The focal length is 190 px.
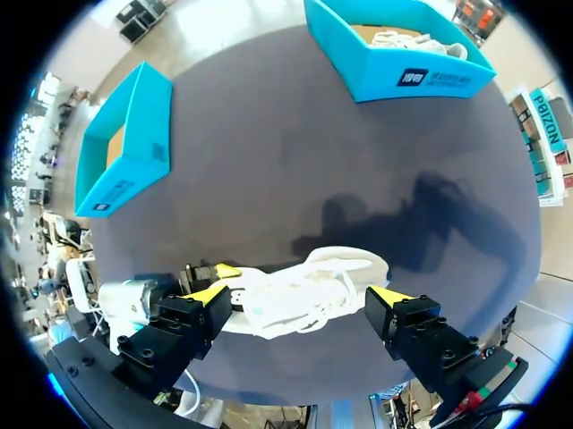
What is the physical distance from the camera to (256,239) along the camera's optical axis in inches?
12.40

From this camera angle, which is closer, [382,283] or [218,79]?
[382,283]

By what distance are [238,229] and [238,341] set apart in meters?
0.241

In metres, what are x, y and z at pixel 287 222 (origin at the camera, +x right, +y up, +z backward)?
(-0.018, -0.004, -0.309)

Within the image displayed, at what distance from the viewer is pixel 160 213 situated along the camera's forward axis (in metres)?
0.340

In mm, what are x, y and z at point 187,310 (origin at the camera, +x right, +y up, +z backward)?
(-48, -39, -64)

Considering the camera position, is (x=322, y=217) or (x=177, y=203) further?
(x=177, y=203)

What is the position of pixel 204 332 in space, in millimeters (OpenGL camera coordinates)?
(-45, -54, -70)

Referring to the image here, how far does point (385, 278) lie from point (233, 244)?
0.254 metres

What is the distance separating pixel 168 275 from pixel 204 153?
0.922 ft

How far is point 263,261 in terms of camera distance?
0.314 metres

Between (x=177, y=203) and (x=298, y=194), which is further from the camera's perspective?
(x=177, y=203)

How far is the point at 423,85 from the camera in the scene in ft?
0.762

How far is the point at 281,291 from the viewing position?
206mm

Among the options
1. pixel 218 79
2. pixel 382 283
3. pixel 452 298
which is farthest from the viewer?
pixel 218 79

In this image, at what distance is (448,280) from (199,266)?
0.500 meters

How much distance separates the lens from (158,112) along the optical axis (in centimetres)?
29.1

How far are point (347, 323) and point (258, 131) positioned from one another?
1.266 feet

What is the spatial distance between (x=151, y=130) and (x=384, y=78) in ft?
1.496

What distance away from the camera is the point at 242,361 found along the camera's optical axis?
321 mm

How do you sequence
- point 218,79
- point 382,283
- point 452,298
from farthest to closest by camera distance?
point 218,79
point 452,298
point 382,283

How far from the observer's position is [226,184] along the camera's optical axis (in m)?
0.321

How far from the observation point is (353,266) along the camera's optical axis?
23.6 centimetres
